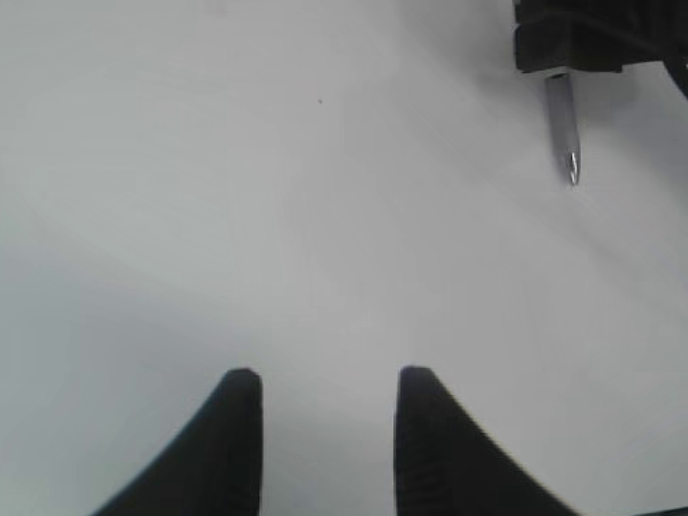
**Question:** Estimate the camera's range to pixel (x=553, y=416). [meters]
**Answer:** The camera is 0.353 meters from pixel (x=553, y=416).

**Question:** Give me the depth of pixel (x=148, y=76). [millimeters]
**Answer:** Maybe 315 millimeters.

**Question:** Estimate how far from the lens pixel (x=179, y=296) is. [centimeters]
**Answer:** Maybe 31.4 centimeters.

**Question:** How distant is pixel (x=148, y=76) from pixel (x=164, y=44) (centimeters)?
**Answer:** ~1.7 centimeters

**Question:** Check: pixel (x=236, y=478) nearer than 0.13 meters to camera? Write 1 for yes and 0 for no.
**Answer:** 1

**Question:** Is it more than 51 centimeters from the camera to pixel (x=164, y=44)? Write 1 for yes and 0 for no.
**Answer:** 0

